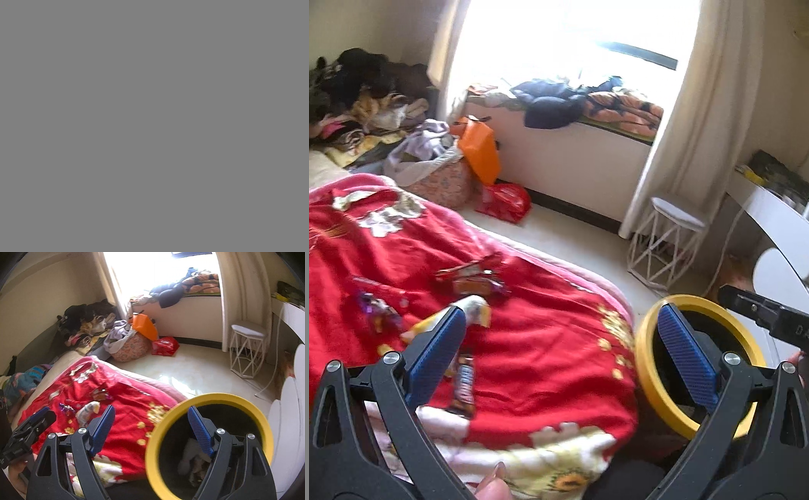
- Camera distance of the yellow-rimmed bin located at (171, 436) in m? Leave out the unit.
= 0.24
- Camera distance of point (63, 426) in m? Leave out the unit.
= 0.31
- Camera distance of point (185, 360) in m? Leave out the unit.
= 1.29
- Camera distance of point (209, 316) in m? Leave out the unit.
= 1.07
- Camera distance of point (156, 333) in m? Leave out the unit.
= 1.53
- Camera distance of point (185, 355) in m? Leave out the unit.
= 1.35
- how far point (209, 316) from the yellow-rimmed bin located at (171, 436)
[m] Leave out the unit.
= 1.30
- Looking at this photo, what's the depth of point (93, 314) in m? Leave out the unit.
= 1.41
